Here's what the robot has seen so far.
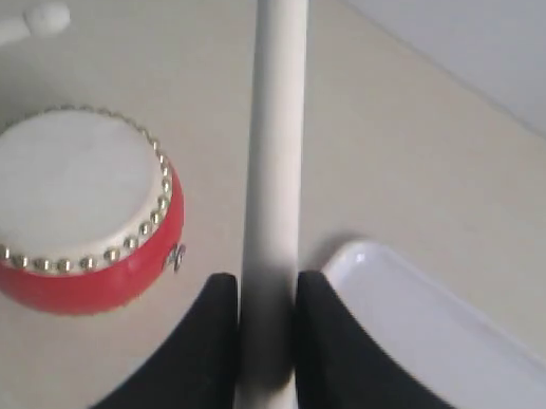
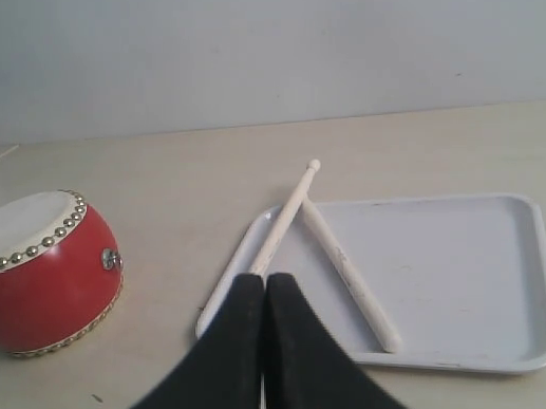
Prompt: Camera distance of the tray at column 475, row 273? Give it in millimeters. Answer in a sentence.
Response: Looking through the camera, the tray at column 475, row 273 is about 410 mm away.

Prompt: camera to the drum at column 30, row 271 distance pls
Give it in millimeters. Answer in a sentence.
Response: From where the picture was taken, the drum at column 30, row 271 is about 415 mm away.

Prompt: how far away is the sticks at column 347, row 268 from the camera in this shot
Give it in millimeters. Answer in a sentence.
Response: The distance between the lens and the sticks at column 347, row 268 is 443 mm.

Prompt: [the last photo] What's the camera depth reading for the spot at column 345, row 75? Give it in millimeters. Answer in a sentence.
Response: From the lens, the spot at column 345, row 75 is about 706 mm away.

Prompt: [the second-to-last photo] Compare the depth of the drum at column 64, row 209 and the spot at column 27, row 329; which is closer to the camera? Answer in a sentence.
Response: Measured from the camera, the closer of the drum at column 64, row 209 and the spot at column 27, row 329 is the drum at column 64, row 209.

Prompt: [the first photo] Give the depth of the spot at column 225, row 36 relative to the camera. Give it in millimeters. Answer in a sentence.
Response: The camera is separated from the spot at column 225, row 36 by 572 mm.

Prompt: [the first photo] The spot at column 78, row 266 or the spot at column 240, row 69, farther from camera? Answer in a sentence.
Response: Of the spot at column 78, row 266 and the spot at column 240, row 69, the one with the larger depth is the spot at column 240, row 69.

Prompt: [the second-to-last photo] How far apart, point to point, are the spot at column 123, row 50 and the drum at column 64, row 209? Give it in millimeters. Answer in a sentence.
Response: From the spot at column 123, row 50 to the drum at column 64, row 209 it is 282 mm.

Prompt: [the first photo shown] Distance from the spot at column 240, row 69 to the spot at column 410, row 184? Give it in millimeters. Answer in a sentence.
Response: Going straight from the spot at column 410, row 184 to the spot at column 240, row 69 covers 213 mm.

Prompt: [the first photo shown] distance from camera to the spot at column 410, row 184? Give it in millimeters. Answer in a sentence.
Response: The spot at column 410, row 184 is at a depth of 503 mm.

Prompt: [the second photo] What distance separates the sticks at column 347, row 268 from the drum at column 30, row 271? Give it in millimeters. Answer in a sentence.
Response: The direct distance between the sticks at column 347, row 268 and the drum at column 30, row 271 works out to 256 mm.

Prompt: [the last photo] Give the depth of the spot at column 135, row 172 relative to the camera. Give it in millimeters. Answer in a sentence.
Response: Measured from the camera, the spot at column 135, row 172 is 783 mm away.

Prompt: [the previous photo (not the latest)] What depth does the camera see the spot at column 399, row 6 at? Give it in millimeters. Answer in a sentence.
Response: The spot at column 399, row 6 sits 574 mm from the camera.

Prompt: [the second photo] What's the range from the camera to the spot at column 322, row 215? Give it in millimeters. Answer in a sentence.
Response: The photo places the spot at column 322, row 215 at a depth of 536 mm.

